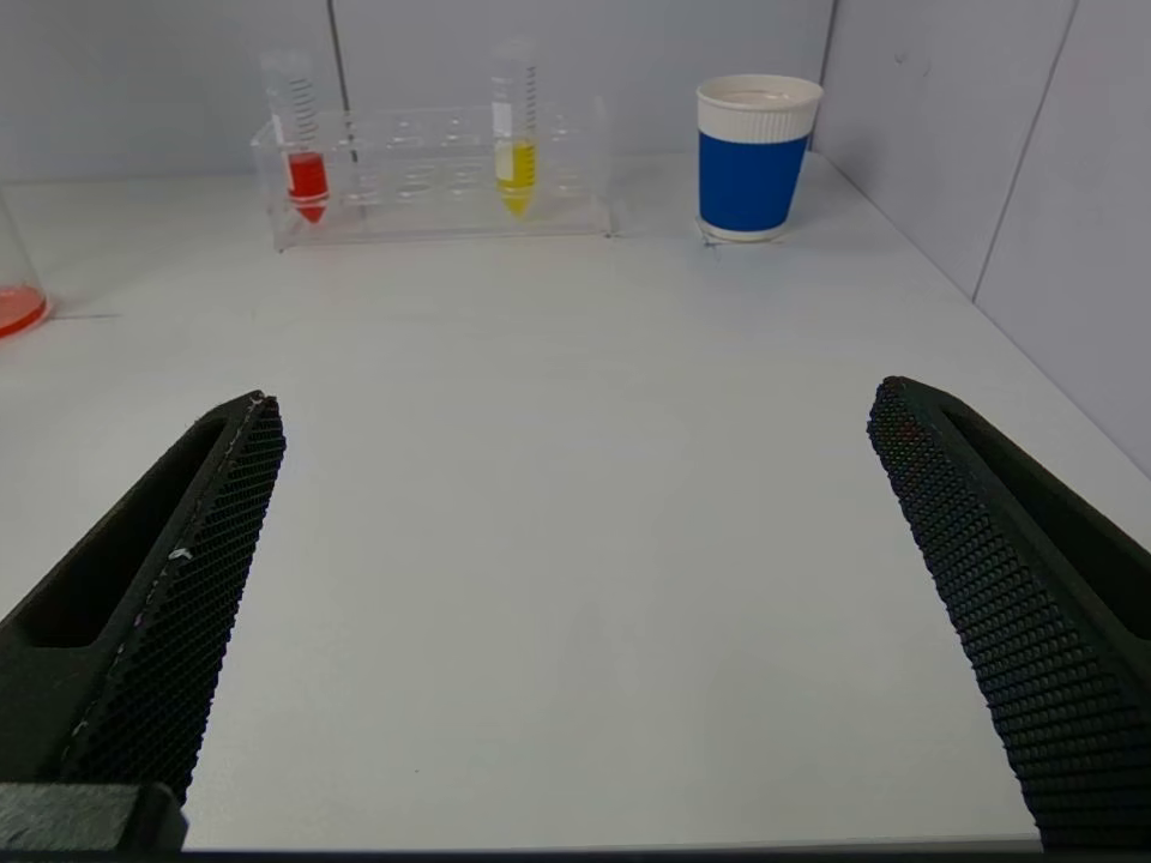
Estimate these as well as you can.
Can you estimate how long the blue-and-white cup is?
11.0 cm.
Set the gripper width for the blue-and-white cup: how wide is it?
6.3 cm.
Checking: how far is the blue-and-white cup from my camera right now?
46.3 cm.
